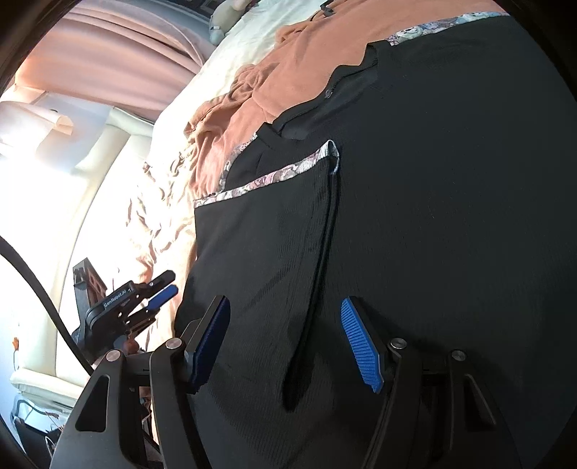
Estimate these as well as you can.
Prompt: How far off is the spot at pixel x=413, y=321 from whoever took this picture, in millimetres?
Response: 87 millimetres.

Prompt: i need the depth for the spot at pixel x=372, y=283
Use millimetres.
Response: I'd estimate 108 millimetres.

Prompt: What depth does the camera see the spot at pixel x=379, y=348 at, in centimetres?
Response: The depth is 6.9 centimetres.

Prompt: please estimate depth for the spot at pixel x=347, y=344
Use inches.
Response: It's 4.2 inches away.

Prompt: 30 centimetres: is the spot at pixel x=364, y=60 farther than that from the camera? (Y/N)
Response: N

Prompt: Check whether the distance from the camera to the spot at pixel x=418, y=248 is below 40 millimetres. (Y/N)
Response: N

